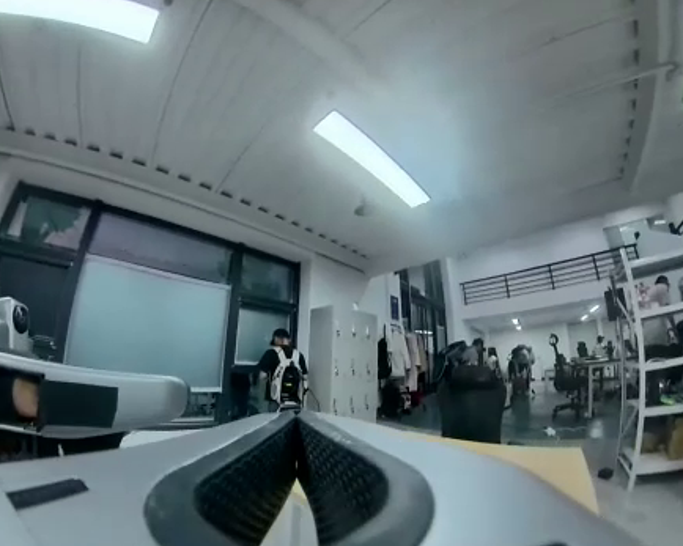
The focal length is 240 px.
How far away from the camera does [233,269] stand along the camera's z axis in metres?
2.559

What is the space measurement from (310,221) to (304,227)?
0.179m

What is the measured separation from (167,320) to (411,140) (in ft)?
8.898

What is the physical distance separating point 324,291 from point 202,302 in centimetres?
156.6

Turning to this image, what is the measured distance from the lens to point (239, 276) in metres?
2.584

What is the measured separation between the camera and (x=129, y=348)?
1591 mm

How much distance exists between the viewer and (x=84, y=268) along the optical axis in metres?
1.418

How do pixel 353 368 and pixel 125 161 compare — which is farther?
pixel 353 368

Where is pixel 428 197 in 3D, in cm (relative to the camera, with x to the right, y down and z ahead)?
(72.4, -62.1, 193.0)

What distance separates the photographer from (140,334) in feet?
5.579

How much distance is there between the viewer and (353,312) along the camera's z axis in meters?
2.852

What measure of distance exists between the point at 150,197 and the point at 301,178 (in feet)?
4.746

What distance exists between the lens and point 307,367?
8.608 feet

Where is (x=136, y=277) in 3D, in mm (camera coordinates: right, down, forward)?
(-1957, 8, 1780)

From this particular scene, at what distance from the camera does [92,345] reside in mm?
1338

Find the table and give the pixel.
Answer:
[561,469]

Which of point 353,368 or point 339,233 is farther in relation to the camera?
point 339,233
